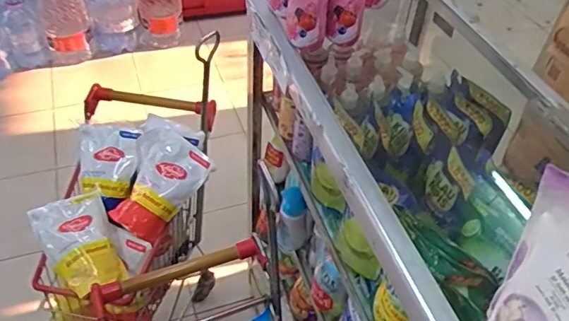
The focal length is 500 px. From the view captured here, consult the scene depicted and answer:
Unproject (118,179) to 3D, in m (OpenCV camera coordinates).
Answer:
(-0.421, 0.049, 1.272)

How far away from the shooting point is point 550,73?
3.685 feet

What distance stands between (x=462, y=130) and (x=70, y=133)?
205.7cm

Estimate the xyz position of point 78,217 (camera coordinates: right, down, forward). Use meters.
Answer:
(-0.487, 0.134, 1.179)

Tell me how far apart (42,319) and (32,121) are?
4.136 ft

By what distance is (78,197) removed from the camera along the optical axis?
1209 mm

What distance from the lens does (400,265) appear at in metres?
0.57

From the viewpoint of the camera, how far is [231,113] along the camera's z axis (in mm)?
2472

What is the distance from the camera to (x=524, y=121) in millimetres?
1264

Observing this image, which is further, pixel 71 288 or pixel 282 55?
pixel 71 288

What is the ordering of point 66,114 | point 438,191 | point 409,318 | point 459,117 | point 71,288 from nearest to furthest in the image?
point 409,318, point 438,191, point 459,117, point 71,288, point 66,114

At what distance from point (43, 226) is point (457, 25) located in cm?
105.2

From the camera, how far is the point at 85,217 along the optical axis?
3.874 feet

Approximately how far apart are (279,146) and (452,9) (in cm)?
48.9

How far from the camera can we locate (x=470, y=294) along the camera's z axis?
1.948 ft

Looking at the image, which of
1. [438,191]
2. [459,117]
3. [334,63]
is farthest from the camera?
[334,63]

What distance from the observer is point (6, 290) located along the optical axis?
1799 millimetres

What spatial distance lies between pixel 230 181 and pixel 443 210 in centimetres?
142.0

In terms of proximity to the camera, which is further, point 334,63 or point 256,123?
point 256,123

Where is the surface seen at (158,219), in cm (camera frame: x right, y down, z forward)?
(-29.8, 14.0, 118.4)

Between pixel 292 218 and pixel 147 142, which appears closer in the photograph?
pixel 292 218

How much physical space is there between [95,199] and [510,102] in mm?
1040

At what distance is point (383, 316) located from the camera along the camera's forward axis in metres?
0.70
